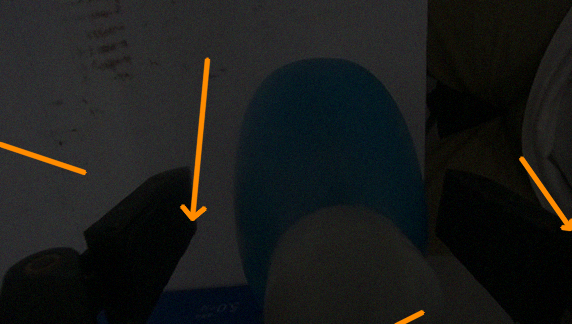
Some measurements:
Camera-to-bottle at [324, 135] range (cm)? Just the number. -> 6.8
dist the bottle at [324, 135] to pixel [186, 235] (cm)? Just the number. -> 5.6
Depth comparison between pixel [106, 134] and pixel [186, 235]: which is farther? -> pixel [106, 134]
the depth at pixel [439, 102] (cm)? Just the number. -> 46.1
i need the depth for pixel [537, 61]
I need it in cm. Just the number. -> 30.9
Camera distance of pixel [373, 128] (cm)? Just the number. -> 7.1
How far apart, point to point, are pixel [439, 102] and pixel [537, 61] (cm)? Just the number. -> 15.4
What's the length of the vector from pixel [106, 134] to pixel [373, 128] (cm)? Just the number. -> 23.3
